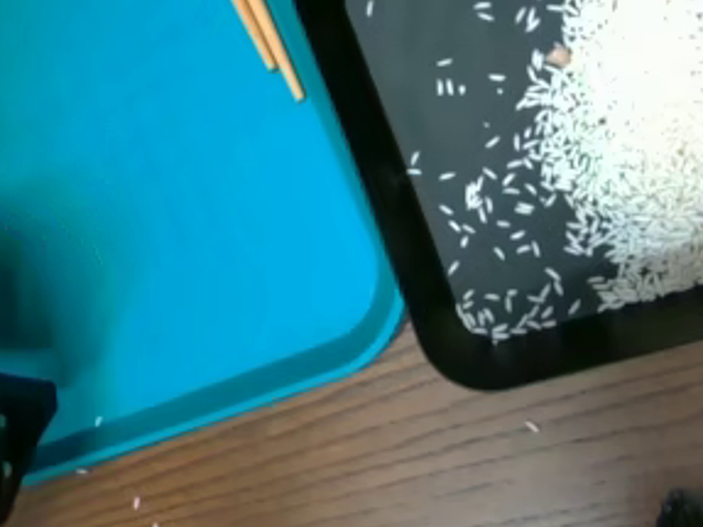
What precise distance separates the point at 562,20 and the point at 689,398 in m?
0.15

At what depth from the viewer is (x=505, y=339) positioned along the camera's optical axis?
0.34 metres

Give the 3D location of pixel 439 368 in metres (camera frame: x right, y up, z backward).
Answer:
(0.034, -0.042, -0.327)

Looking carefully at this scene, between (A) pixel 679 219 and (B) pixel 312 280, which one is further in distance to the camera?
(B) pixel 312 280

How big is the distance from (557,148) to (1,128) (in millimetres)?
264

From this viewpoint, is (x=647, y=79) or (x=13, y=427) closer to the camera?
(x=647, y=79)

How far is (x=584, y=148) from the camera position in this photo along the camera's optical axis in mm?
315

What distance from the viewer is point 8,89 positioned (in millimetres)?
378

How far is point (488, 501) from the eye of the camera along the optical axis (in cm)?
35.1

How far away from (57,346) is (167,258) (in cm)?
8.1

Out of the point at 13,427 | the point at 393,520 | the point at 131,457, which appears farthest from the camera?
the point at 131,457

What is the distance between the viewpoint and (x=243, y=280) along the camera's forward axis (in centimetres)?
36.1

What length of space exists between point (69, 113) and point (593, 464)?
0.28 m

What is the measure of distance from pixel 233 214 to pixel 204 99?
5.4cm

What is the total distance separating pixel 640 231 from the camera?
0.31 meters

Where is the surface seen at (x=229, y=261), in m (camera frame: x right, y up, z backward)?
(-0.057, 0.001, -0.362)

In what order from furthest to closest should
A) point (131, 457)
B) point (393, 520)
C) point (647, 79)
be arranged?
point (131, 457) > point (393, 520) > point (647, 79)

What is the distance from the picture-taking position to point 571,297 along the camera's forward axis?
32.6 cm

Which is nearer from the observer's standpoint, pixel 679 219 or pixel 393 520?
pixel 679 219

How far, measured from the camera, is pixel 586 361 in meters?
0.31

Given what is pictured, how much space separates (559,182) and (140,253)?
19.1 centimetres

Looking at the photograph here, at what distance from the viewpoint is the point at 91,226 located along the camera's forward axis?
378mm

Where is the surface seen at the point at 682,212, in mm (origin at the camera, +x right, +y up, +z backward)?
(122, 19, -309)
